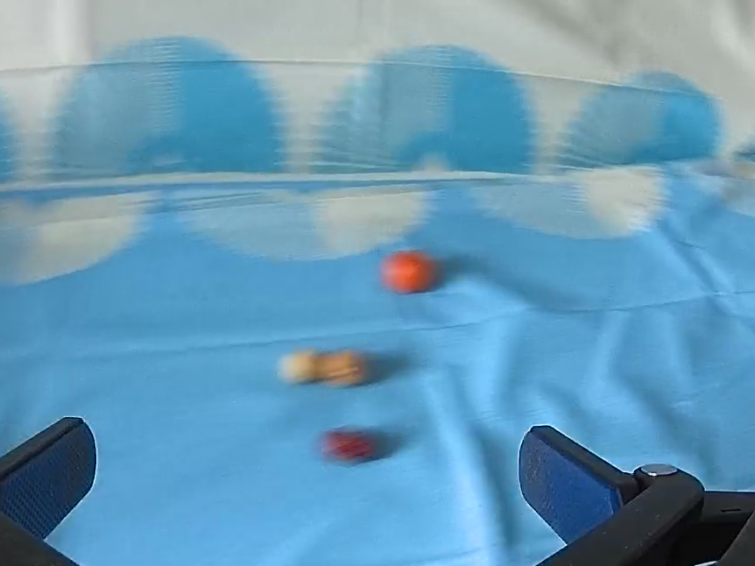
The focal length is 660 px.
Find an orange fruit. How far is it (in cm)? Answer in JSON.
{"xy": [408, 272], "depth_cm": 54.2}
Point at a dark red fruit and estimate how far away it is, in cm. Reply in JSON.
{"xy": [349, 445], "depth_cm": 40.2}
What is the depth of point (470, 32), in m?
0.67
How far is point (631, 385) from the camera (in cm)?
44.5
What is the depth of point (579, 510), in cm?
10.1
